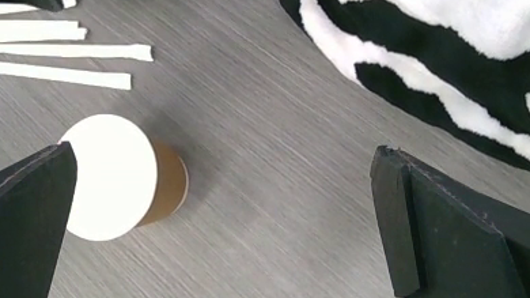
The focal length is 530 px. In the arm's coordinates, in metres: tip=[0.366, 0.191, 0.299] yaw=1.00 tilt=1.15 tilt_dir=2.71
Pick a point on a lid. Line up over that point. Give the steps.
Lid: pixel (117, 165)
Where the gripper would land: (335, 207)
Error right in the image ≈ -0.141 m
Error up in the image ≈ 0.025 m
Image right, in the arm's axes = (cos(yaw), sin(yaw)) = (cos(1.00), sin(1.00)) = (0.540, 0.841)
Image up, in the arm's axes = (-sin(yaw), cos(yaw)) = (-0.841, 0.540)
Move = error right * image right + error up * image up = -0.141 * (0.540, 0.841) + 0.025 * (-0.841, 0.540) = (-0.097, -0.105) m
Target = tip + move = (0.366, 0.191) + (-0.097, -0.105) = (0.269, 0.086) m
Distance to move = sqrt((-0.097)^2 + (-0.105)^2) = 0.143 m
Lined up before moving (within 0.02 m)? 0.143 >= 0.02, so no
